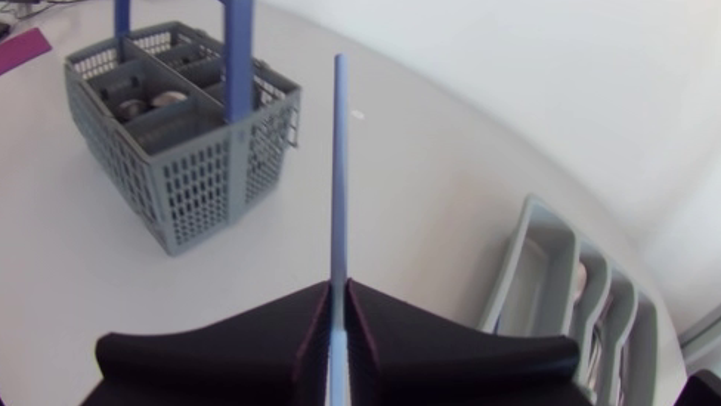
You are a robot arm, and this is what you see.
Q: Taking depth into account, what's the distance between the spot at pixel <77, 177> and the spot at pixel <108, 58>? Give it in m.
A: 0.142
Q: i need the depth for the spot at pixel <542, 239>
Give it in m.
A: 0.391
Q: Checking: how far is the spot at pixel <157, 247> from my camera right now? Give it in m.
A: 0.258
